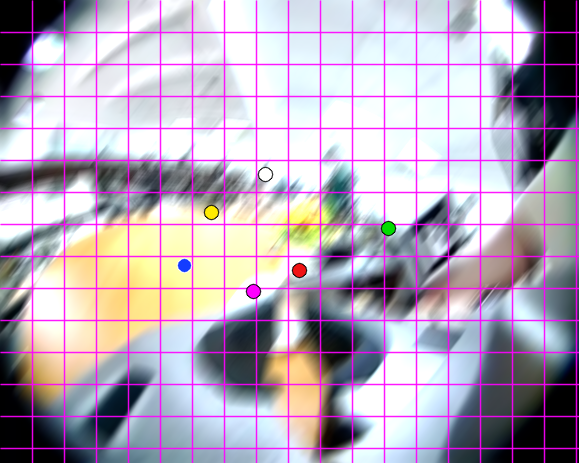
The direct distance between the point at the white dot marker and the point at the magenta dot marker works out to 110 inches.
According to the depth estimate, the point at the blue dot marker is 11 inches from the camera.
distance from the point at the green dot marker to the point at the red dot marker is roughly 4 inches
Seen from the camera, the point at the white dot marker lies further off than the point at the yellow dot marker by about 78 inches.
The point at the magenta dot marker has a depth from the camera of 10 inches.
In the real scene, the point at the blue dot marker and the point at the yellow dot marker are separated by 21 inches, point to point.
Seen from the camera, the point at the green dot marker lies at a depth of 5 inches.
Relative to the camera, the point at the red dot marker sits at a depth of 6 inches.
